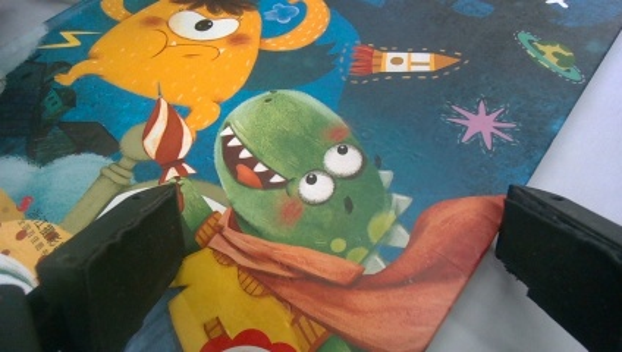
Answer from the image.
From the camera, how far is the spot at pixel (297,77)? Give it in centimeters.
Approximately 11.8 cm
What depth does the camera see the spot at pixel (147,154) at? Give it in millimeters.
Approximately 101 mm
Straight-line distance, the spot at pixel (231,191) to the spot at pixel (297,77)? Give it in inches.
Approximately 2.0 in
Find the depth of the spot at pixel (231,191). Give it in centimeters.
Approximately 9.4 cm
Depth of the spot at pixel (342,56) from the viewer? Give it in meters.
Approximately 0.124 m
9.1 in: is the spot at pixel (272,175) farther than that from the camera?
No
